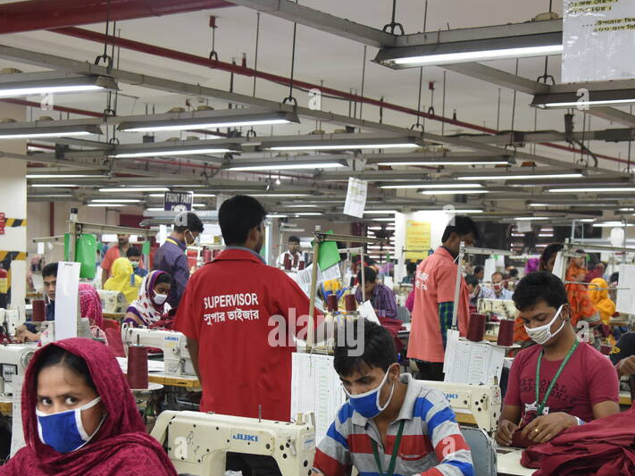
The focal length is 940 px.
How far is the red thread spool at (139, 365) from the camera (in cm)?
350.2
